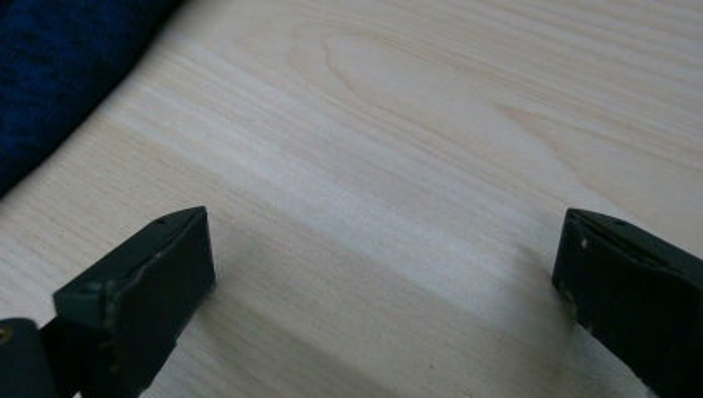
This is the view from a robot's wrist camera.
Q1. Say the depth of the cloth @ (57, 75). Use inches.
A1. roughly 5 inches

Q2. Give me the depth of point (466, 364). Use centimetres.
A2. roughly 9 centimetres

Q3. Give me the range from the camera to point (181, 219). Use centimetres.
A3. roughly 8 centimetres

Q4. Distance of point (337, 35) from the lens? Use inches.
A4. roughly 6 inches

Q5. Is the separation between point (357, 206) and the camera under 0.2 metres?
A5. yes

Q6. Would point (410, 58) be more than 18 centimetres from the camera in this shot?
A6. no

